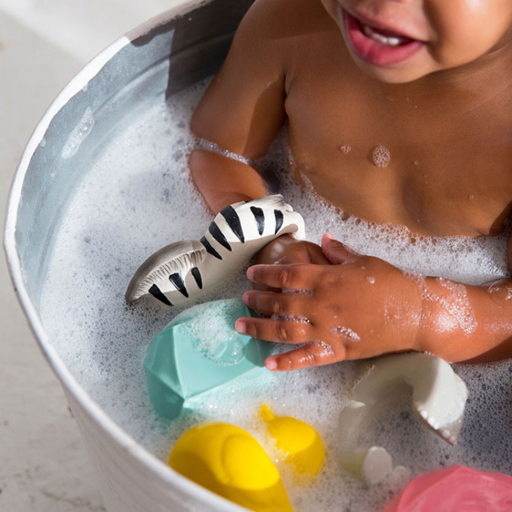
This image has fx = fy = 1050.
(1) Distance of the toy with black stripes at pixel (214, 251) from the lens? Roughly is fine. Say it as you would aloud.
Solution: sixty-two centimetres
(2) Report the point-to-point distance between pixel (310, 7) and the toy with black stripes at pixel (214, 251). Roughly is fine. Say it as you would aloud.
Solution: fifteen centimetres
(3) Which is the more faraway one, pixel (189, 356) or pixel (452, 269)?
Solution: pixel (452, 269)
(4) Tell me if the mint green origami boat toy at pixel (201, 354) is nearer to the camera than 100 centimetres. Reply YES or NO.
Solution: YES
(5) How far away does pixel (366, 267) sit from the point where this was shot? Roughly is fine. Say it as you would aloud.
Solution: fifty-nine centimetres
